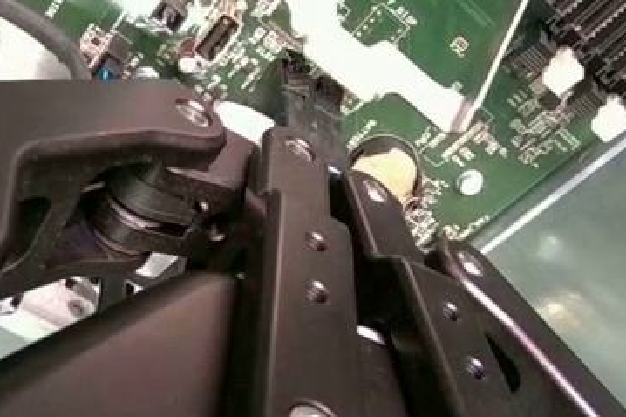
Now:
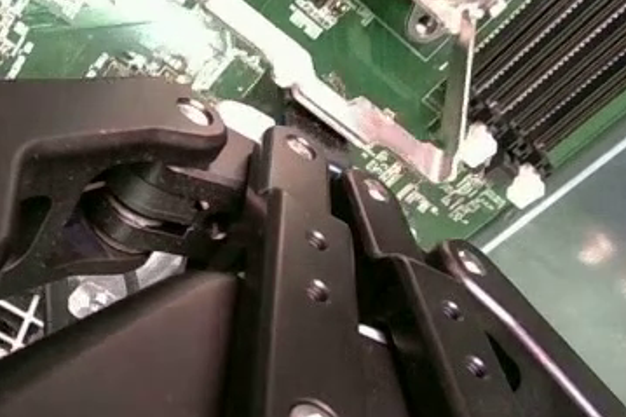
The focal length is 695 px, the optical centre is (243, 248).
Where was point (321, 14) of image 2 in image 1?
out of view
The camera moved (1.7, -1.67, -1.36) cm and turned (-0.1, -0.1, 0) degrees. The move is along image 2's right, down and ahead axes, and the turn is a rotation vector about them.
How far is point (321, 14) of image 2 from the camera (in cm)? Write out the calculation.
In image 1: out of view, so can't triangulate
Estimated depth ≈ 18.0 cm
